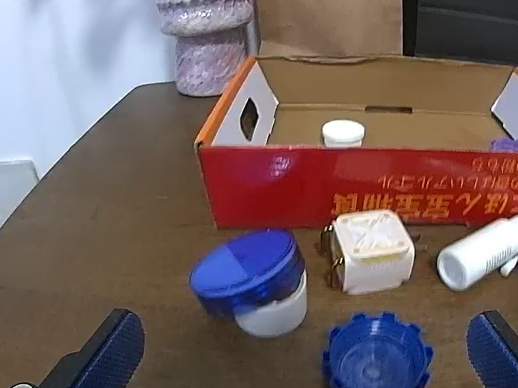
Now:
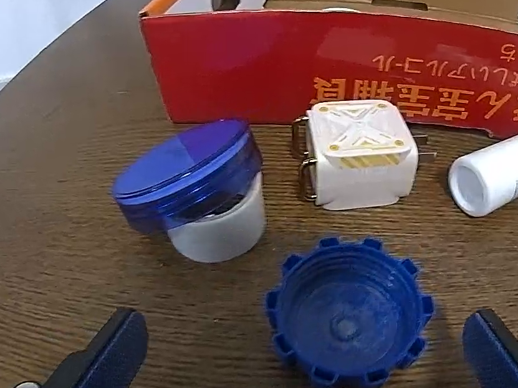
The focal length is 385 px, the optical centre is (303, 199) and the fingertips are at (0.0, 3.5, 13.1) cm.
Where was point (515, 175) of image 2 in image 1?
[487, 257]
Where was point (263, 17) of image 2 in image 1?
[296, 153]
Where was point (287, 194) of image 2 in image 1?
[319, 283]
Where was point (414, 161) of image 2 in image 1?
[412, 256]
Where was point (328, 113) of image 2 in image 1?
[348, 224]
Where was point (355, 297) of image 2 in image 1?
[379, 352]
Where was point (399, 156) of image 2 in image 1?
[401, 253]
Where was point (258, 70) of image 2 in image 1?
[290, 189]
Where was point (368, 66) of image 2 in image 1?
[373, 184]
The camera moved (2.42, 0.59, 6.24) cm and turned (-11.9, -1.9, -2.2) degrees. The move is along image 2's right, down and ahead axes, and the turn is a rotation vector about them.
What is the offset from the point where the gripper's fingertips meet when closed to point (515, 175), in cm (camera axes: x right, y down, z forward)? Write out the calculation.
Match in image 1: (487, 257)
Lens distortion: too large to triangulate
Estimated depth ≈ 15.2 cm
Right of the camera ≈ 9.4 cm
Down from the camera ≈ -1.1 cm
Offset = (right, down, depth) − fingertips = (9.4, -1.1, 15.2) − (0.0, 3.5, 13.1) = (9.4, -4.6, 2.1) cm
Between the fingers? no
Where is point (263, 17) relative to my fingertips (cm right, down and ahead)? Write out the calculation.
Match in image 1: (296, 153)
Lens distortion: too large to triangulate
Estimated depth ≈ 16.0 cm
Right of the camera ≈ -1.8 cm
Down from the camera ≈ -8.3 cm
Offset = (right, down, depth) − fingertips = (-1.8, -8.3, 16.0) − (0.0, 3.5, 13.1) = (-1.8, -11.8, 2.9) cm
Between the fingers? no
